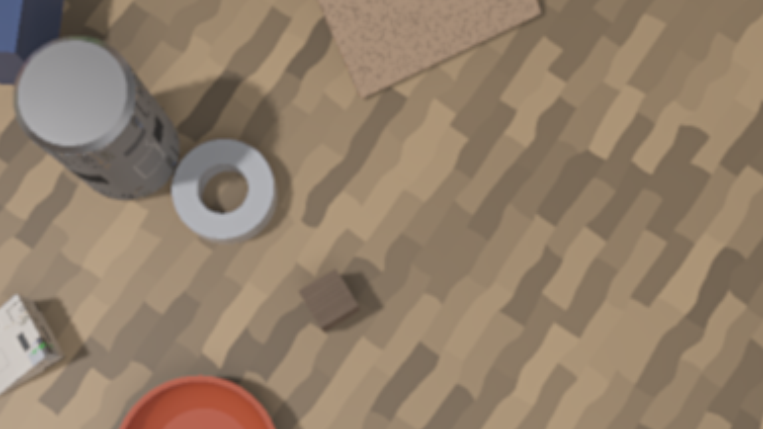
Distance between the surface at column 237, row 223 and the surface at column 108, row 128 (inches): 4.7
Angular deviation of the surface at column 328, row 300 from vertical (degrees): 90
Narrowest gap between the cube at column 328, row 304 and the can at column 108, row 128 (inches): 4.4
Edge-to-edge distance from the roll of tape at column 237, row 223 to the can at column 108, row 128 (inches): 0.2
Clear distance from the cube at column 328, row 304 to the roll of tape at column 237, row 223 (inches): 1.9
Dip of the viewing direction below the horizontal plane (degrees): 78
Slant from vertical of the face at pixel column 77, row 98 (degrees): 90
